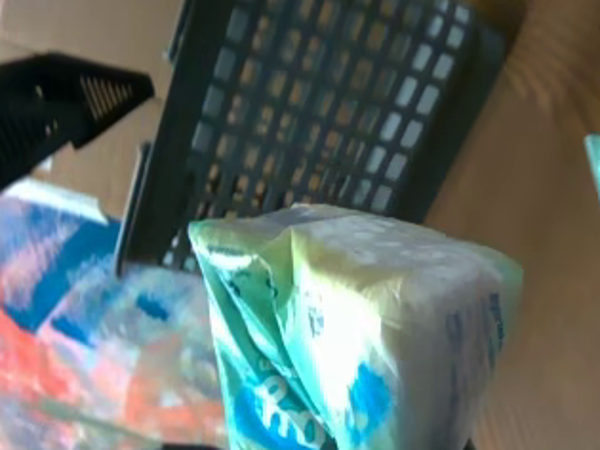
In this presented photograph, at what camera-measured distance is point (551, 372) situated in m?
0.31

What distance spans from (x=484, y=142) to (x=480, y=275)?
487 mm

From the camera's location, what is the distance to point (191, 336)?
1.15m

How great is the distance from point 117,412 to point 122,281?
0.956 ft

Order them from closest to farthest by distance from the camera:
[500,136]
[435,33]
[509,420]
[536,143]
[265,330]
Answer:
[265,330], [509,420], [536,143], [500,136], [435,33]

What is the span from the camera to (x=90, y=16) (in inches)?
37.22

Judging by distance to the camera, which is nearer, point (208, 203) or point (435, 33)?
point (435, 33)

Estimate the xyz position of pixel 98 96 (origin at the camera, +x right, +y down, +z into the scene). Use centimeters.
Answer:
(-13.4, -8.6, 44.2)

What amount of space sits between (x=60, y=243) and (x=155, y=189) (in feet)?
1.89

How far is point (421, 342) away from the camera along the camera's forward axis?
7.3cm

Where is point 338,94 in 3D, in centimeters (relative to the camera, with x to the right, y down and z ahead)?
(3.7, -11.8, 56.9)

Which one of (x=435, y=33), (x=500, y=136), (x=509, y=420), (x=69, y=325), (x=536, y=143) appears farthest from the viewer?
(x=69, y=325)

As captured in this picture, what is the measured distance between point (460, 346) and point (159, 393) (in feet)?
3.95

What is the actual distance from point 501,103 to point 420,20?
0.338 feet

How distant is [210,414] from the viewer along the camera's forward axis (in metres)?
1.21

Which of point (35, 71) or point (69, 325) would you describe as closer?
point (35, 71)

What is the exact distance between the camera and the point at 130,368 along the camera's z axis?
3.911 ft

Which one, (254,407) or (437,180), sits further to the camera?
(437,180)

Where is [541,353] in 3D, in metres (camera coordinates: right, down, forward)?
(0.133, 0.071, 0.322)

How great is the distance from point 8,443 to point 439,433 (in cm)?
141.2

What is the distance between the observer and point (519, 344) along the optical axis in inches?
13.79

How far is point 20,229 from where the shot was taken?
3.639 feet

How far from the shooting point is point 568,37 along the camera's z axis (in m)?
0.44
